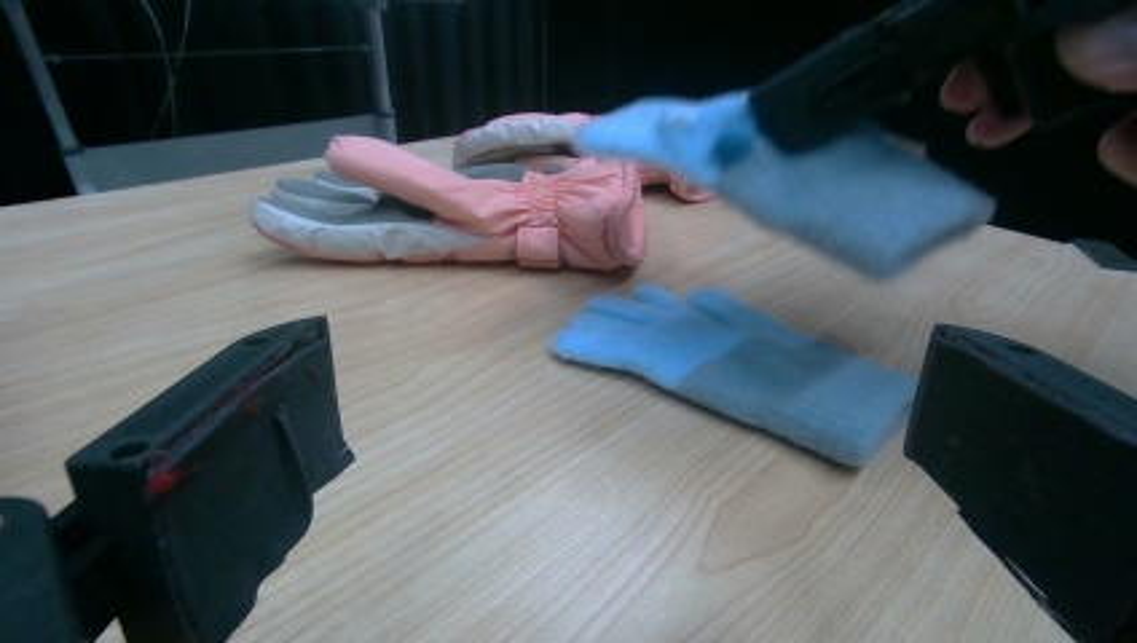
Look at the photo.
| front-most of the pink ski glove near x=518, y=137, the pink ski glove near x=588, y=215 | the pink ski glove near x=588, y=215 |
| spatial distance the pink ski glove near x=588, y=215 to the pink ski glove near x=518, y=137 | 157 mm |
